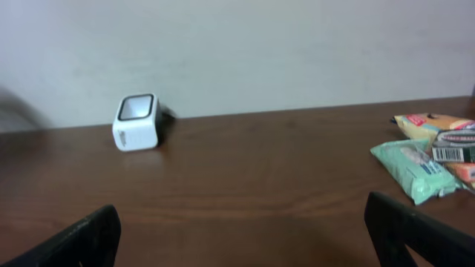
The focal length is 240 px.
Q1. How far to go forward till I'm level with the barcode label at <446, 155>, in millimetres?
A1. 207 mm

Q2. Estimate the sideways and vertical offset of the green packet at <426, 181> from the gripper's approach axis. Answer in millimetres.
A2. 250 mm right, then 117 mm down

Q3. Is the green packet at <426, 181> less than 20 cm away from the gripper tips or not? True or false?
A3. false

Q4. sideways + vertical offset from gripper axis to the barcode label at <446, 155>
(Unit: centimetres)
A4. 28.1 cm right, then 8.9 cm down

